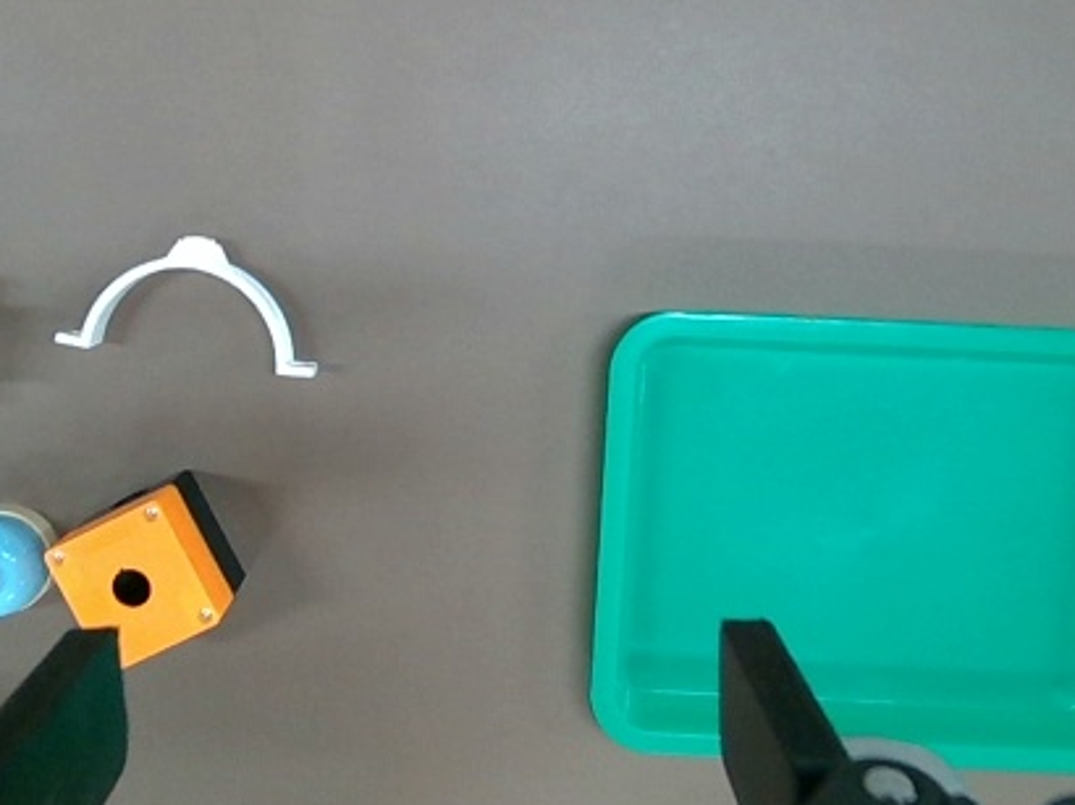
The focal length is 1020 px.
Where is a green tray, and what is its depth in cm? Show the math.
Location: (939, 502)
Edges: (881, 735), (901, 323)
Apparent span = sqrt((901 - 881)^2 + (735 - 323)^2) = 412 px
Real span ≈ 24.9 cm
Distance from the camera = focal length * real span / apparent span = 1020 * 24.9 / 412 = 61.6 cm
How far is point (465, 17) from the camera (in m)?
0.581
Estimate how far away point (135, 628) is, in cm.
55.6
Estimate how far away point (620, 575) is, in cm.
58.3
